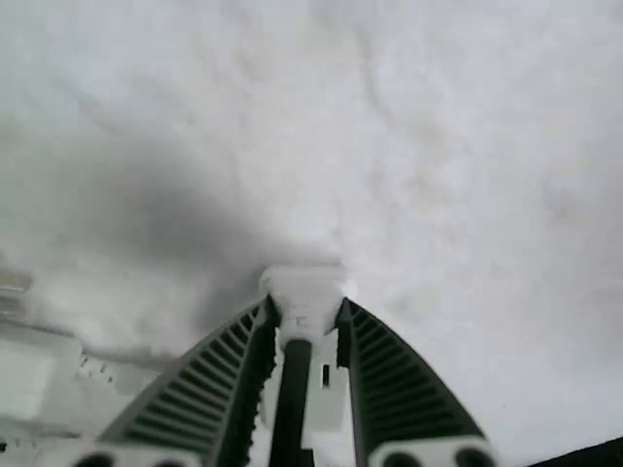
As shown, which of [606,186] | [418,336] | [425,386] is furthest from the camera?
[418,336]

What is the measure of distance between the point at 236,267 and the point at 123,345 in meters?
0.060

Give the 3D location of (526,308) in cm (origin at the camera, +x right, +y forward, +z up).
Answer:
(8.3, 16.5, -3.0)

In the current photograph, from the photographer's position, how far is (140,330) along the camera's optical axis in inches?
6.33

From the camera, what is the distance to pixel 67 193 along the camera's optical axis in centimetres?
12.0

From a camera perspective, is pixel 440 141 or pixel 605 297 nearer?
pixel 440 141

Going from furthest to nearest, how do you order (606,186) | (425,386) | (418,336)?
(418,336), (606,186), (425,386)

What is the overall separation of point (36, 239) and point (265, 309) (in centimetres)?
7.0

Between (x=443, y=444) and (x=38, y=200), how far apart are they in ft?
0.378

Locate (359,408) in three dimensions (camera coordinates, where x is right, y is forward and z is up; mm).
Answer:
(12, 91, -37)

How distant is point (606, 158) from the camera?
0.400ft

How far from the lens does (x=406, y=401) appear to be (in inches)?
3.55

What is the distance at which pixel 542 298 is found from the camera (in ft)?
0.528

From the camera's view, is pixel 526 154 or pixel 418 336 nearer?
pixel 526 154

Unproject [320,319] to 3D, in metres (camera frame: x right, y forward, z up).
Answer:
(0.005, 0.120, -0.025)

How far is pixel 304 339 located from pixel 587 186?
93mm

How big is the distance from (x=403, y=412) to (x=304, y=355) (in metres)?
0.032

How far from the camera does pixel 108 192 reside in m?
0.121

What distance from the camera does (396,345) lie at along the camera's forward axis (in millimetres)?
106

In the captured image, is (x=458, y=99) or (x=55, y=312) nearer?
(x=458, y=99)

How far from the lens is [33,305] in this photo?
0.147m

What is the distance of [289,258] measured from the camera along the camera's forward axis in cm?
14.2

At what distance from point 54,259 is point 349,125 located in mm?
97
